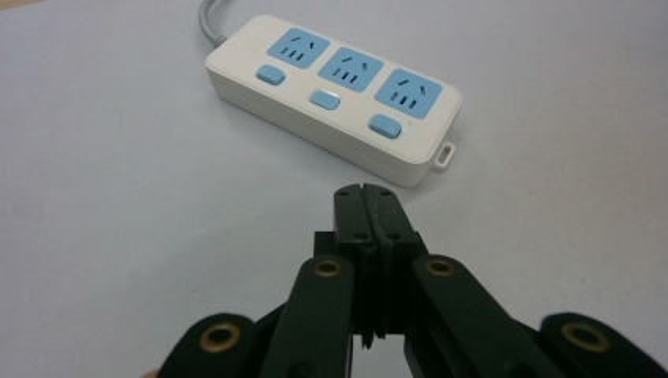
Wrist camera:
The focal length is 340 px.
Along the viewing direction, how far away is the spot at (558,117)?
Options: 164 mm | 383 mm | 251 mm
251 mm
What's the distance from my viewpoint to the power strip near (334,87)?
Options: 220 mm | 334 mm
220 mm
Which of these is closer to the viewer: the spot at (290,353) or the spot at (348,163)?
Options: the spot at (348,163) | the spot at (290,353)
the spot at (290,353)
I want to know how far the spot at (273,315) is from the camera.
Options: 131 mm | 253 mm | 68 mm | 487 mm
68 mm
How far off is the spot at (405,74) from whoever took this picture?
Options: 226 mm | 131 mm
226 mm
